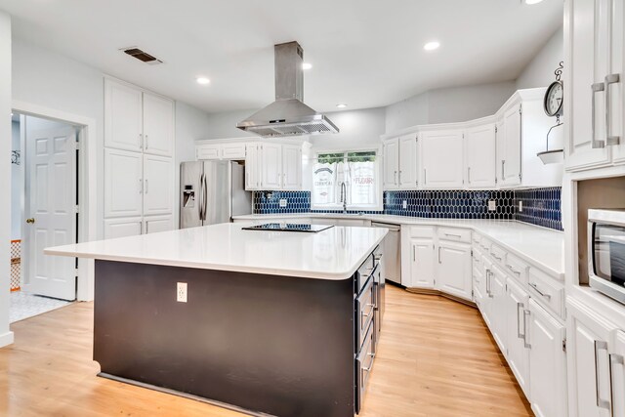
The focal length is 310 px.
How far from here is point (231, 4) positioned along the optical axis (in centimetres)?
245

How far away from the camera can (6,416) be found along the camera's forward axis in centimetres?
173

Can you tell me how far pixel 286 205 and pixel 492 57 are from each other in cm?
360

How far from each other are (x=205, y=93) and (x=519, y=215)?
4474 mm

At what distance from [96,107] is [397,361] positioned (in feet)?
13.6

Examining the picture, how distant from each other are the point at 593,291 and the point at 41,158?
5.20 m

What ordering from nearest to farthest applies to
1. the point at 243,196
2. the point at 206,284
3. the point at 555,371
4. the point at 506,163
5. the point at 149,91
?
the point at 555,371 < the point at 206,284 < the point at 506,163 < the point at 149,91 < the point at 243,196

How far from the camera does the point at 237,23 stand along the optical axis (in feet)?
8.93

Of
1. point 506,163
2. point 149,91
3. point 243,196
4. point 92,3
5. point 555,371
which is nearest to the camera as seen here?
point 555,371

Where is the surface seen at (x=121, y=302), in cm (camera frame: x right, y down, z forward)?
(-122, 60, 201)

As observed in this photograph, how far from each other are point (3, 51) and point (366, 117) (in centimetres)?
431

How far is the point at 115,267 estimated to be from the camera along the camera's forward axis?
201 centimetres

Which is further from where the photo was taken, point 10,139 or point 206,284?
point 10,139

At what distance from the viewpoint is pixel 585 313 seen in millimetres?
1161

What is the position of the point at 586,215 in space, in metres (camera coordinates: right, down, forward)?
(1.12, 0.03, 1.28)

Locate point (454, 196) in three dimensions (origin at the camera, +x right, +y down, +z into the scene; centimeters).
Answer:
(195, -16, 430)

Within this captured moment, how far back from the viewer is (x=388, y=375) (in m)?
2.12

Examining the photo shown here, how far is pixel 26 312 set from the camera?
3.33 meters

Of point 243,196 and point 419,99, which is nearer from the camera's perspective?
point 419,99

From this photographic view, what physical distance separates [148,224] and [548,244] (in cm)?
448

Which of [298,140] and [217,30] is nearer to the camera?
[217,30]

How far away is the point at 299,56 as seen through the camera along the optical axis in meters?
3.11

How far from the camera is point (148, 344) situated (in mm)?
1949
